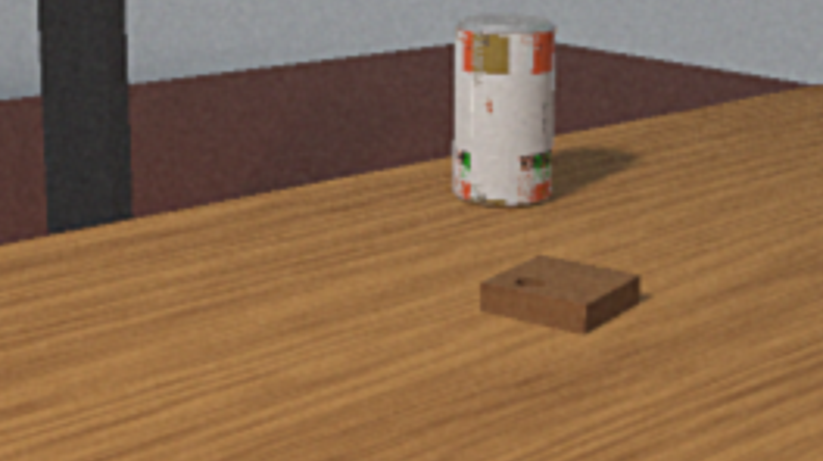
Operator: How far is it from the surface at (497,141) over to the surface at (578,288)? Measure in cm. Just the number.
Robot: 21.4
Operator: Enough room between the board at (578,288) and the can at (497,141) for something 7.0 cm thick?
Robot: Yes.
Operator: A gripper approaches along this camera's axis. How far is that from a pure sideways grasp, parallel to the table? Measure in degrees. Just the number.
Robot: 16
